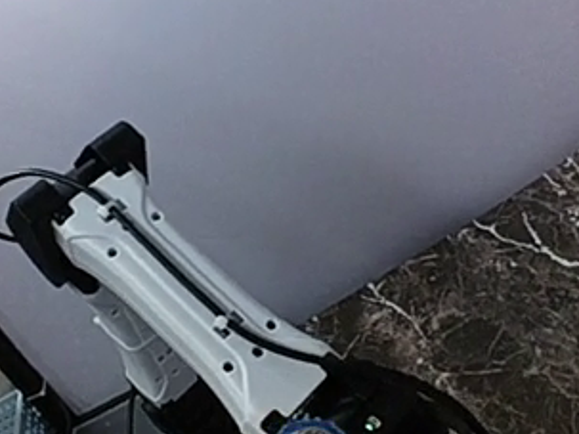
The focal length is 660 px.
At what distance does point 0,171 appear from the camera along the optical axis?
2.512 feet

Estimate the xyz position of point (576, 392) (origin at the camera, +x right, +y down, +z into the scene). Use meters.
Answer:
(0.257, 0.164, 0.542)

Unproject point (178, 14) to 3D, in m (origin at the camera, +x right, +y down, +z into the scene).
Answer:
(-0.132, -0.237, 0.738)

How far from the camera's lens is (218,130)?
800 mm

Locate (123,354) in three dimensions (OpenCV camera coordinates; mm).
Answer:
(-150, 125, 572)

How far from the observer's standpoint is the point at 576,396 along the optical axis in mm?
538

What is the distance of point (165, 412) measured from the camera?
619 mm

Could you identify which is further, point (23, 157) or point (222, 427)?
point (23, 157)

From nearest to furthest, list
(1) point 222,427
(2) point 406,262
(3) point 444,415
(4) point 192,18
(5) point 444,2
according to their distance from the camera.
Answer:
(3) point 444,415 → (1) point 222,427 → (4) point 192,18 → (5) point 444,2 → (2) point 406,262

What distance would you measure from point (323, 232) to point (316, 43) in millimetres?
252

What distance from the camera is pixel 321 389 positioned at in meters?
0.353

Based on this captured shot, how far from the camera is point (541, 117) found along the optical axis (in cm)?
88.2

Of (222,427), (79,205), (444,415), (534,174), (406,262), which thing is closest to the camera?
(444,415)

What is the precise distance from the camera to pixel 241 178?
2.717ft

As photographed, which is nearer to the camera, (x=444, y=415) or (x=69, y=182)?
(x=444, y=415)

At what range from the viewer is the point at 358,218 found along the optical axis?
0.880 metres

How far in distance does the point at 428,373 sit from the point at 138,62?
0.484 metres

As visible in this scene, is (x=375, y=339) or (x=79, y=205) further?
(x=375, y=339)

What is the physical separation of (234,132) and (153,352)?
33.5 cm

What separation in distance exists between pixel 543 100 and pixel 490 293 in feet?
1.067

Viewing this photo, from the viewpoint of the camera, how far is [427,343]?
27.86 inches

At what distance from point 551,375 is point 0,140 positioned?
672 mm

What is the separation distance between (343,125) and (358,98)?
3.9 centimetres
